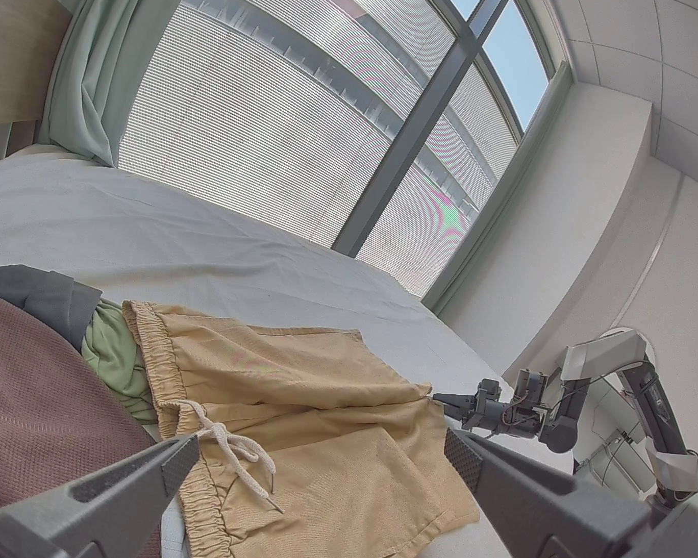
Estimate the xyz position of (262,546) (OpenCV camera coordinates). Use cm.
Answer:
(-6.0, 20.5, 13.4)

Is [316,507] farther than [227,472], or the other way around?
[316,507]

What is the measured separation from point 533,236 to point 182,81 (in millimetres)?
2388

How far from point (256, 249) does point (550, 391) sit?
8.626ft

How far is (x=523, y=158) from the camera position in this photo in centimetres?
190.6

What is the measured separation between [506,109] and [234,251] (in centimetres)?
234.3

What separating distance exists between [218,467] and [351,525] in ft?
0.463

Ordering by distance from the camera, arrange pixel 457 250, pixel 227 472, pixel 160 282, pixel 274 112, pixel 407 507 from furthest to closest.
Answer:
pixel 457 250 → pixel 274 112 → pixel 160 282 → pixel 407 507 → pixel 227 472

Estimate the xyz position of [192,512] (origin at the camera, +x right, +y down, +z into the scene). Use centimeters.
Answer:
(-11.1, 17.0, 12.7)

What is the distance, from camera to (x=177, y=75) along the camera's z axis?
2.474 ft

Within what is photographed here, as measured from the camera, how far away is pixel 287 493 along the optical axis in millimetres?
193

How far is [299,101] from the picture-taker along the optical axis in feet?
3.633

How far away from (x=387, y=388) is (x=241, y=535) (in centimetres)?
27.9

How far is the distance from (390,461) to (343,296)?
0.564 meters

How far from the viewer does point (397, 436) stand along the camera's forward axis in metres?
0.353

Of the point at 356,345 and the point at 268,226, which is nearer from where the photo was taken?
the point at 356,345

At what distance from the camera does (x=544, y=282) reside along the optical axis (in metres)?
1.784

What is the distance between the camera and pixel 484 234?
6.766ft

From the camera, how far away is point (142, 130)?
2.542 ft

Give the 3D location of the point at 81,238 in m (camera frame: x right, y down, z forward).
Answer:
(-0.440, -0.080, 0.309)

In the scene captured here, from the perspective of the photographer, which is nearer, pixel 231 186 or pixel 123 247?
pixel 123 247

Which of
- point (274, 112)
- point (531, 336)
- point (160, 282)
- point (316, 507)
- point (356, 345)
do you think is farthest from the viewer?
point (531, 336)

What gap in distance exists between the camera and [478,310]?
2053mm
